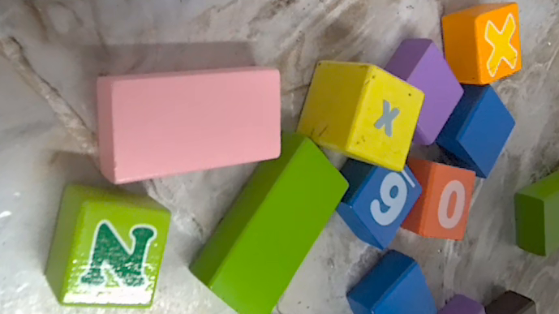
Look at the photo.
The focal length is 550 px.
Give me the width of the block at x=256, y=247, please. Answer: roughly 1.3 inches
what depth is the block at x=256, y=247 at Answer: 7.5 inches, roughly.
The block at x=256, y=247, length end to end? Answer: 2.3 inches or so.
